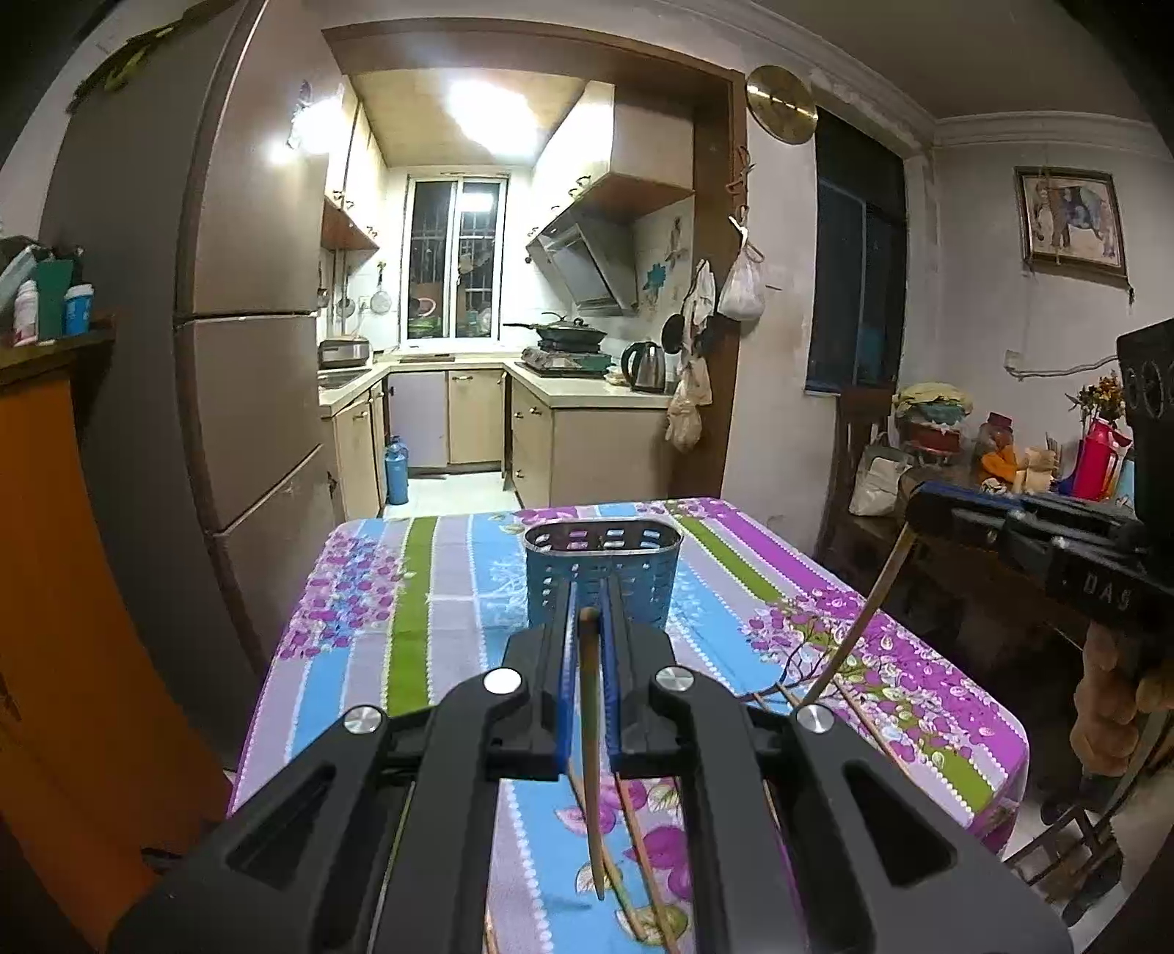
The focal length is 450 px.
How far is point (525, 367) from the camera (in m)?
2.514
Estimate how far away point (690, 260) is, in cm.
164.6
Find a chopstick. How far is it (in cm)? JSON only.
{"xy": [629, 813], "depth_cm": 27.8}
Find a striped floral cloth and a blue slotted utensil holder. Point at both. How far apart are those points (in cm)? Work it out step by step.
Striped floral cloth: at (405, 607), depth ≈ 51.7 cm
Blue slotted utensil holder: at (580, 555), depth ≈ 39.9 cm
Offset in the image plane ≈ 24.1 cm
Depth offset = 51.7 - 39.9 = 11.8 cm
Distance = sqrt(offset in the image plane^2 + depth offset^2) = sqrt(24.1^2 + 11.8^2) = 26.8 cm
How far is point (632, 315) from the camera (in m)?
2.244
